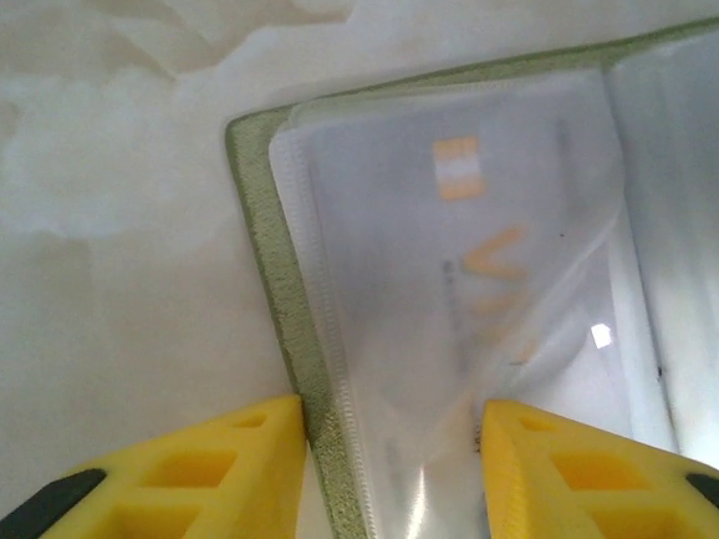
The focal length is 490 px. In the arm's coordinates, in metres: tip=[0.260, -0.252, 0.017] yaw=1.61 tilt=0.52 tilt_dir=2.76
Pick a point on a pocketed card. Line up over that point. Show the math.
Pocketed card: pixel (474, 228)
Where the gripper would land: (391, 419)
Offset right in the picture ≈ 0.016 m
Offset up in the picture ≈ 0.038 m
Picture right, in the arm's axes = (cos(yaw), sin(yaw)) = (cos(1.61), sin(1.61)) = (-0.039, 0.999)
Picture up, in the arm's axes = (-sin(yaw), cos(yaw)) = (-0.999, -0.039)
Move = offset right × picture right + offset up × picture up = 0.016 × (-0.039, 0.999) + 0.038 × (-0.999, -0.039) = (-0.039, 0.015) m
Goal = tip + move = (0.260, -0.252) + (-0.039, 0.015) = (0.221, -0.237) m
Length of the move = √((-0.039)² + 0.015²) = 0.042 m
Lined up already (within 0.02 m)? 0.042 ≥ 0.02, so no
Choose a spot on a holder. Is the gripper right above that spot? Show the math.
Holder: pixel (265, 253)
Where the gripper would land: (391, 419)
Offset right in the picture ≈ -0.024 m
Offset up in the picture ≈ 0.033 m
Picture right, in the arm's axes = (cos(yaw), sin(yaw)) = (cos(1.61), sin(1.61)) = (-0.039, 0.999)
Picture up, in the arm's axes = (-sin(yaw), cos(yaw)) = (-0.999, -0.039)
Move = offset right × picture right + offset up × picture up = -0.024 × (-0.039, 0.999) + 0.033 × (-0.999, -0.039) = (-0.032, -0.025) m
Goal = tip + move = (0.260, -0.252) + (-0.032, -0.025) = (0.228, -0.277) m
Length of the move = √((-0.032)² + (-0.025)²) = 0.041 m
Lined up (within 0.02 m)? 0.041 ≥ 0.02, so no
